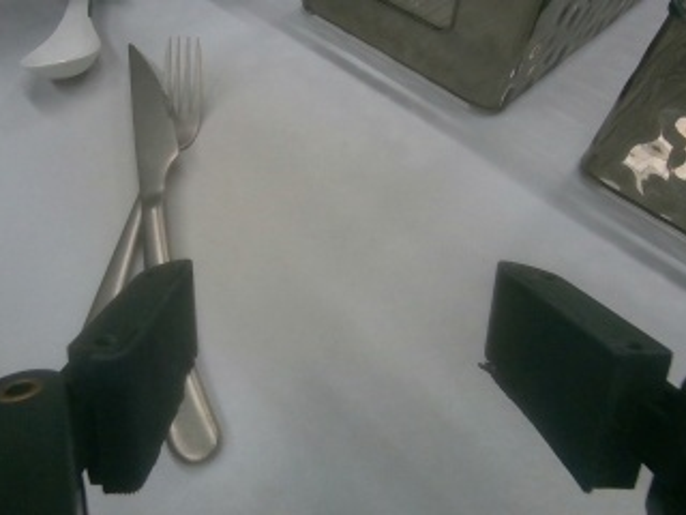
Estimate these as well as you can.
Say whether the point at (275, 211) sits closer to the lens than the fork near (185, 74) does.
yes
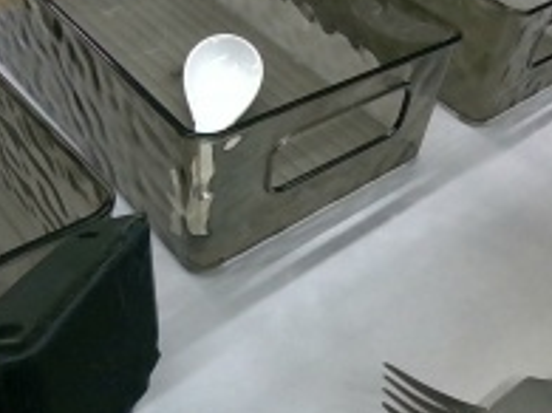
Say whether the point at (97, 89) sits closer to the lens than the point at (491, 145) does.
yes
